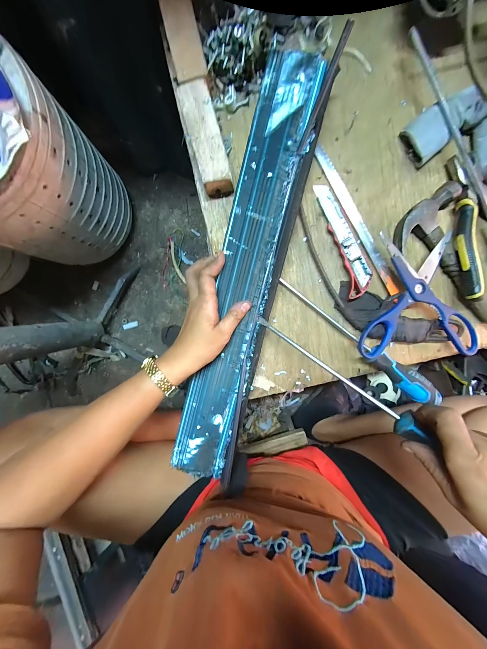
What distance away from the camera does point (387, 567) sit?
189mm

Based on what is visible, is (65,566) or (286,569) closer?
(286,569)

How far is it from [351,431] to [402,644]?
398 millimetres

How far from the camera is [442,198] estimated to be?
1.030 feet

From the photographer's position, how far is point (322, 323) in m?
0.353

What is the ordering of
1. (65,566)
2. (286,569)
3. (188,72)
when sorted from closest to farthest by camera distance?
(286,569)
(188,72)
(65,566)

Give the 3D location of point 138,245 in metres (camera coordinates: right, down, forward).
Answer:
(-0.296, -0.223, 0.674)

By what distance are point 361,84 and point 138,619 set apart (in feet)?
1.941

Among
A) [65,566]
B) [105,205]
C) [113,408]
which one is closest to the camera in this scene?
[113,408]

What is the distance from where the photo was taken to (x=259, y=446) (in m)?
0.544

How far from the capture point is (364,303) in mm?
347

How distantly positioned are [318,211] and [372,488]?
0.466 meters

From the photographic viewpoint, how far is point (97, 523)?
1.177ft

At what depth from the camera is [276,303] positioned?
1.152 ft

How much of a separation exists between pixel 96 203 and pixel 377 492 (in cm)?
74.2

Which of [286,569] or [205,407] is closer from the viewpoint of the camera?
[286,569]

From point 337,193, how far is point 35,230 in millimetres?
479

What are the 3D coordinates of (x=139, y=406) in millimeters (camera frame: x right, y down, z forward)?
(-113, 89, 262)

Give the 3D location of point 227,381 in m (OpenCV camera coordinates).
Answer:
(-0.023, 0.080, 0.337)

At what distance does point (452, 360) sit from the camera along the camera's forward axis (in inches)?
23.65

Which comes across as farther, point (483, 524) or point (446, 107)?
point (446, 107)

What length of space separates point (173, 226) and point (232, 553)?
2.273ft

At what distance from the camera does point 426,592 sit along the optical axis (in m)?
0.184
